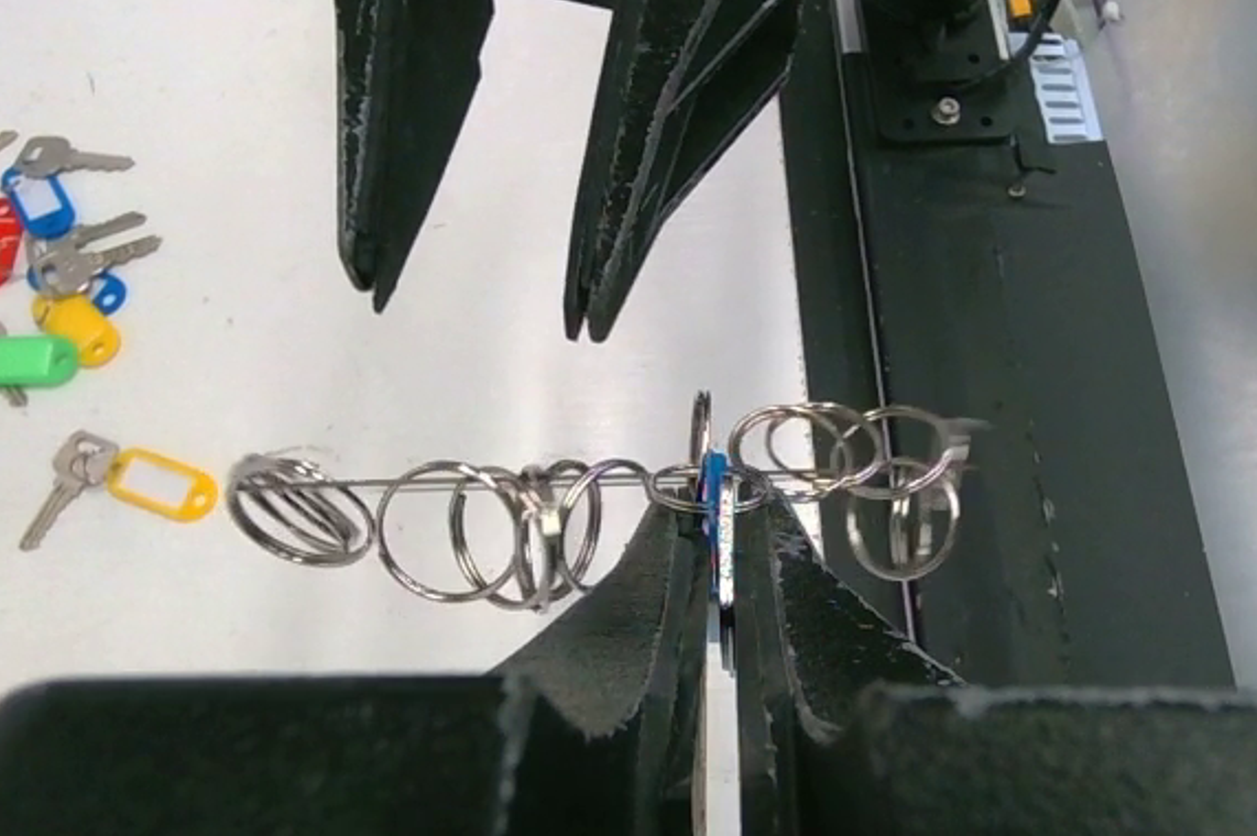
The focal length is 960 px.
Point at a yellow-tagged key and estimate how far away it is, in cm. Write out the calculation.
Pixel: (152, 480)
Endpoints: (113, 467), (215, 505)
Span in pixels = sqrt((215 - 113)^2 + (505 - 467)^2) = 109 px
Real span ≈ 4.8 cm
Depth = focal length * real span / span in pixels = 960 * 4.8 / 109 = 42.3 cm
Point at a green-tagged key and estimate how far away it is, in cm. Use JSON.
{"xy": [16, 359], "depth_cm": 41.2}
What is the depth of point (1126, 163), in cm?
48.6
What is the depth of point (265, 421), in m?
0.416
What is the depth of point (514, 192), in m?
0.462
